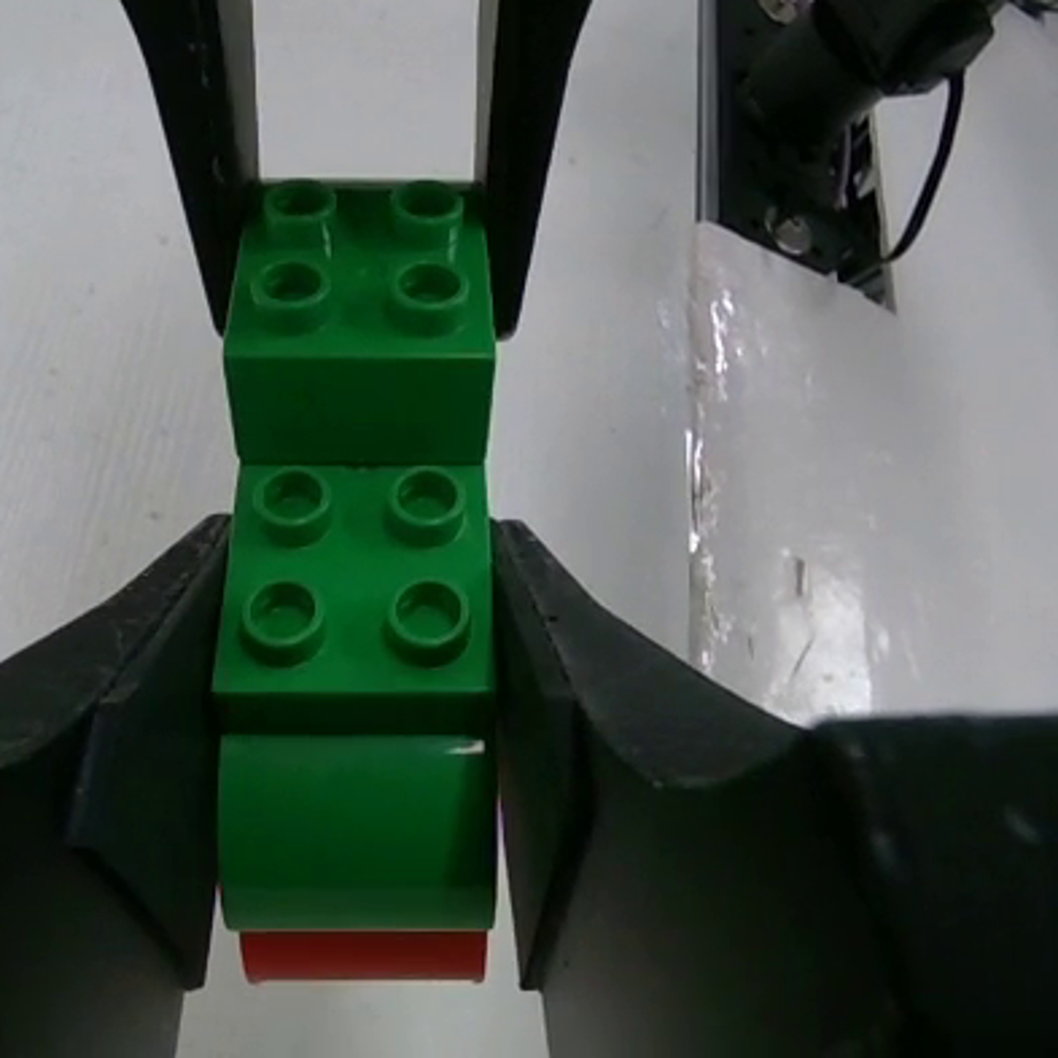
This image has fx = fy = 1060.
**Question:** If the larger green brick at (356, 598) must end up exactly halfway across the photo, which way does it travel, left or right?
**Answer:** right

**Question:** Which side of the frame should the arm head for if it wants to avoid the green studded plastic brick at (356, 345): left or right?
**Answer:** right

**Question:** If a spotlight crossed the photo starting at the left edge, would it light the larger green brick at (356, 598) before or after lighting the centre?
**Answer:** before

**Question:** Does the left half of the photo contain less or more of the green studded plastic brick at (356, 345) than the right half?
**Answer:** more

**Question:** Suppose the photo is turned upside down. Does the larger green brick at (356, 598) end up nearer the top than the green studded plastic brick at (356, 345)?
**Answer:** yes

